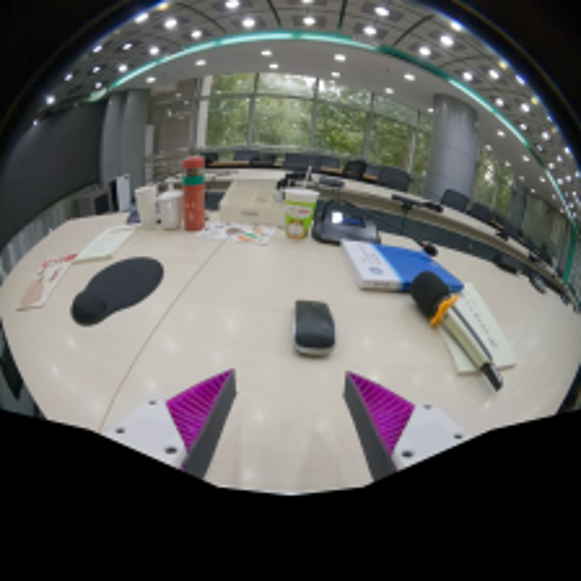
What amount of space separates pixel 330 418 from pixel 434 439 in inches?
6.81

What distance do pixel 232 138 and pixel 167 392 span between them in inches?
218.89

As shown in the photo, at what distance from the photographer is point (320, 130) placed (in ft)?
13.706

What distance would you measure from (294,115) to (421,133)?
3.165 metres

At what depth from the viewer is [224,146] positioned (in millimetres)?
4369

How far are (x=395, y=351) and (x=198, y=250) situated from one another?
47.5 cm

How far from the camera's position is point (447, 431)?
0.216ft

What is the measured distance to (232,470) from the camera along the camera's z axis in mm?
156

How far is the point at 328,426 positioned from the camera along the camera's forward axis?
209 mm

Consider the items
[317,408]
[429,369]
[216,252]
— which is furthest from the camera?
[216,252]

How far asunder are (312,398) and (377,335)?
0.155 meters

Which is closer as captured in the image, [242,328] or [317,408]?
[317,408]

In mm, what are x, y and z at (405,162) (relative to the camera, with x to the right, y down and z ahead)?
(2835, -3149, 4401)

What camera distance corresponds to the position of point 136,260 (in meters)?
0.447

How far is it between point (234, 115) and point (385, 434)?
5.749m

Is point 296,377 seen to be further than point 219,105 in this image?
No

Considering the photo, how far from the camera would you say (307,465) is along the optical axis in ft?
0.558

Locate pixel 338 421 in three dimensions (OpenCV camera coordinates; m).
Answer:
(0.052, 0.144, 0.215)

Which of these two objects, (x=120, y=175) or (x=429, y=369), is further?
(x=120, y=175)

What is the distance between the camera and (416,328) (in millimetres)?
356

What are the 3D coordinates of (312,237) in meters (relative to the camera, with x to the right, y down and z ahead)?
(0.062, -0.151, 0.638)

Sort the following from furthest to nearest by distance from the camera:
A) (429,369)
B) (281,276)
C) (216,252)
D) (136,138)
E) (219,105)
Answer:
(219,105)
(136,138)
(216,252)
(281,276)
(429,369)

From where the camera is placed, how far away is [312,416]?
219mm
